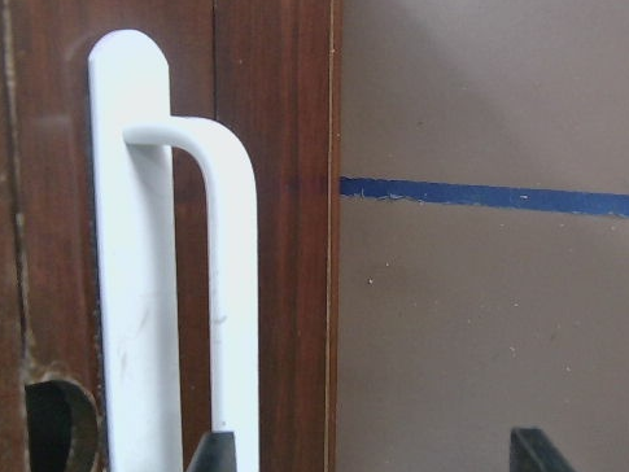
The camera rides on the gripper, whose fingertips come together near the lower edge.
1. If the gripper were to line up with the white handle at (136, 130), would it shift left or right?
left
